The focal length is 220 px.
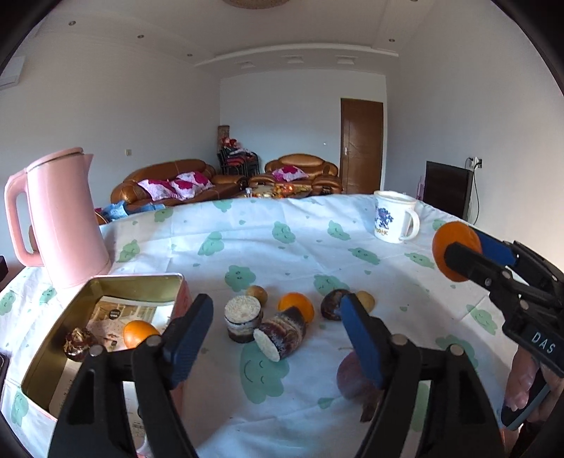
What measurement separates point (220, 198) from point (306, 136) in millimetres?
2336

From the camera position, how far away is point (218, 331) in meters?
0.211

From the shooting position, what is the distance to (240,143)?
169.23 inches

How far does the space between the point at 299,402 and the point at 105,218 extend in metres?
1.351

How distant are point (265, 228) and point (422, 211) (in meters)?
0.423

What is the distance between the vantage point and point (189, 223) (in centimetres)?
41.6

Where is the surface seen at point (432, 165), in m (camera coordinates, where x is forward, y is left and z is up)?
(1.506, -1.433, 0.690)

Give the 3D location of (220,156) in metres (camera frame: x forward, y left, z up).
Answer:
(4.017, 1.121, 1.693)

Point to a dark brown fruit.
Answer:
(79,343)

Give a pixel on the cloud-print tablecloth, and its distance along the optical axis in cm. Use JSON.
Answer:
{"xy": [282, 246], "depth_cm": 38.9}

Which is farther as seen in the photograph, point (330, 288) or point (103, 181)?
point (103, 181)

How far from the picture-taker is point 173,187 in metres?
2.393

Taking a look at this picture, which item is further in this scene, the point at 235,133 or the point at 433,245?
the point at 235,133

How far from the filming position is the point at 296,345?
0.174 metres

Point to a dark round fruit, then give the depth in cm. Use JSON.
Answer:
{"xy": [333, 303], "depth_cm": 22.3}

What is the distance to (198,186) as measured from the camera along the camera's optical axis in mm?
2762

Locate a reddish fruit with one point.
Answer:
(350, 377)

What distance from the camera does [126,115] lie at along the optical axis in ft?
6.499

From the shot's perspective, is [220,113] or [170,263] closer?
[170,263]

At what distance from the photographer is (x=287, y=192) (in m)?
2.153

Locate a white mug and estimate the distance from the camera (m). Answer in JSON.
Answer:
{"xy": [394, 216], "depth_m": 0.388}

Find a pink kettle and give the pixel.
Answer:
[60,218]

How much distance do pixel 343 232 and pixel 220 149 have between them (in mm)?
4183
